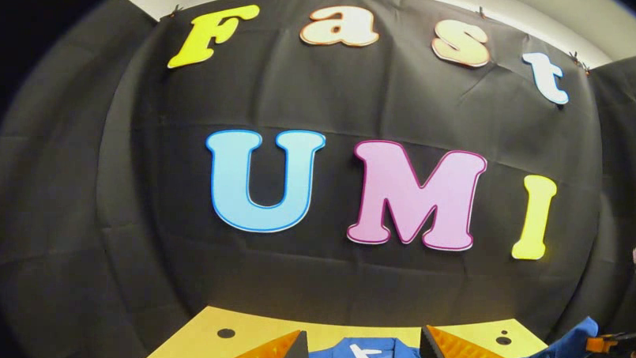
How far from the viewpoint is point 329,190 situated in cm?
66.0

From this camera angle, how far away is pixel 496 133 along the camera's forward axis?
592mm

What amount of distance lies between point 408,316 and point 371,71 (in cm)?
84.0

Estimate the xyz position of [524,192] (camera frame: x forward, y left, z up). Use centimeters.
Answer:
(57.1, -60.7, -1.3)

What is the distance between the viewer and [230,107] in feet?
2.27

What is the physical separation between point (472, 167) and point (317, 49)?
590 mm

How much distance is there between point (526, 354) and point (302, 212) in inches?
32.06

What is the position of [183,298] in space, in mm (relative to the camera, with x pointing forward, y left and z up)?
(739, 520, -455)

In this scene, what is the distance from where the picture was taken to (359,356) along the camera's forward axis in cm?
48.5

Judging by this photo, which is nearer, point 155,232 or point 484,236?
point 484,236

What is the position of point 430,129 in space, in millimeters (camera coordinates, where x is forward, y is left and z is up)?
(623, -294, 164)

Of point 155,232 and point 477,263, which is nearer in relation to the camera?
point 477,263

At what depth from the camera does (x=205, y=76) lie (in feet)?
2.32

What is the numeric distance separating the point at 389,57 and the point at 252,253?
0.76m

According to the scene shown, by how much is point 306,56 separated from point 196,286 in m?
0.89

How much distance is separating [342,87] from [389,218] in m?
0.43

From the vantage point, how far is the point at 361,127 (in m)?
0.65

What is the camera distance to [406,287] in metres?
0.63

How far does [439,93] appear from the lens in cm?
62.2

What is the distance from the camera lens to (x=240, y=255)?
69.2 cm
